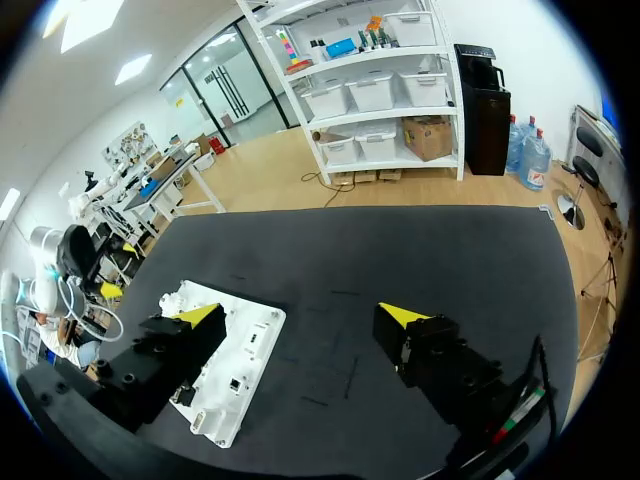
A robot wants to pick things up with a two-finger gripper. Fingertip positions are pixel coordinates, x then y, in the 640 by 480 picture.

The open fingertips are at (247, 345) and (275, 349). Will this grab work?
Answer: Yes

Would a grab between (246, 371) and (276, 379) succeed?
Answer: No

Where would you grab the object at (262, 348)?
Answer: [[249, 366], [277, 317]]

